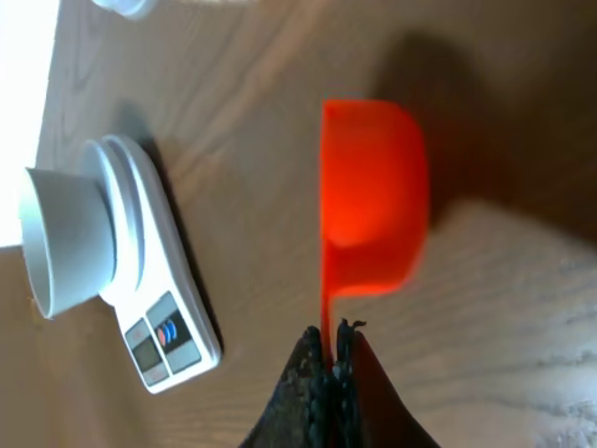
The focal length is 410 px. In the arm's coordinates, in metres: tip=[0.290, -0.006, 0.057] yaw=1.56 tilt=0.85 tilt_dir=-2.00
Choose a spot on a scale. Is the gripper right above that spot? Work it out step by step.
Scale: at (152, 294)
Going straight down, the gripper lands at: (470, 302)
Gap right in the image ≈ -0.245 m
Gap up in the image ≈ -0.047 m
Image right, in the arm's axes = (cos(yaw), sin(yaw)) = (cos(1.56), sin(1.56)) = (0.011, 1.000)
Image up, in the arm's axes = (-sin(yaw), cos(yaw)) = (-1.000, 0.011)
Move = gap right · image right + gap up · image up = -0.245 · (0.011, 1.000) + (-0.047) · (-1.000, 0.011) = (0.044, -0.246) m
New position = tip + move = (0.290, -0.006) + (0.044, -0.246) = (0.334, -0.252) m
Length of the move = √(0.044² + (-0.246)²) = 0.250 m
Lined up (within 0.02 m)? 0.250 ≥ 0.02, so no
